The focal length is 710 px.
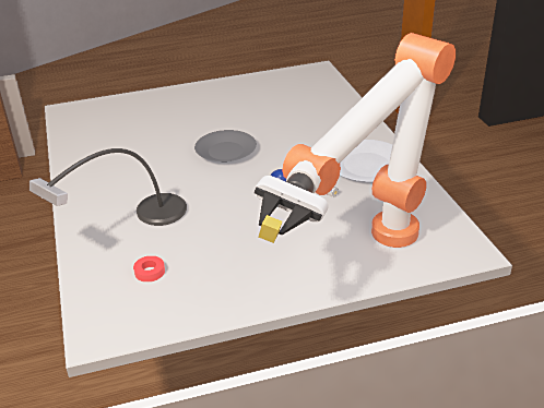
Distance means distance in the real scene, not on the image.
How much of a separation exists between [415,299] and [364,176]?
2.644ft

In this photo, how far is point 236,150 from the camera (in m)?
1.932

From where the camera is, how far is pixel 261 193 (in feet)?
4.332

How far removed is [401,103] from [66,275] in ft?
2.608

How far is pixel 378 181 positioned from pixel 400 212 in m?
0.083

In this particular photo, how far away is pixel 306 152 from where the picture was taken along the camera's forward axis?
1421mm

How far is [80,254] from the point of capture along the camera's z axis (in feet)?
5.214

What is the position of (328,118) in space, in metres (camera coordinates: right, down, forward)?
(0.163, -0.248, 2.068)

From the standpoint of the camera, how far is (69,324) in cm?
141.0

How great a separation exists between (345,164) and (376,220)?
0.294 m

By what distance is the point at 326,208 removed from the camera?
4.329ft

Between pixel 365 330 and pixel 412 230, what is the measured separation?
854 mm

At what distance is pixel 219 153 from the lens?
6.301ft

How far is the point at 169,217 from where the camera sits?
65.51 inches

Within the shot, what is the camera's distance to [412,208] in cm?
153.2

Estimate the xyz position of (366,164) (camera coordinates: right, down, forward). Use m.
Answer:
(0.245, -0.103, 1.854)

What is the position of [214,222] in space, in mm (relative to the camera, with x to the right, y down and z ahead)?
(-135, 42, 1675)
